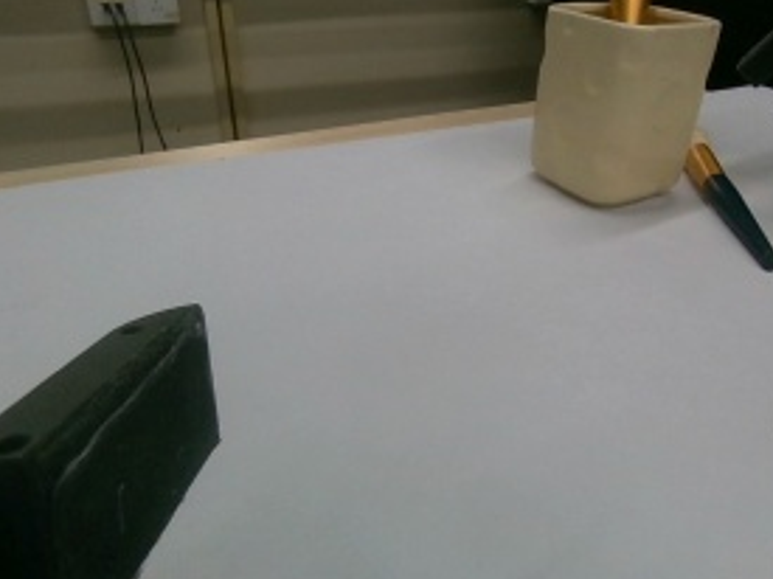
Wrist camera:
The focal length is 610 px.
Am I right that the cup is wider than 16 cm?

No

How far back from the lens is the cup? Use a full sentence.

The camera sees the cup at a depth of 33.9 cm.

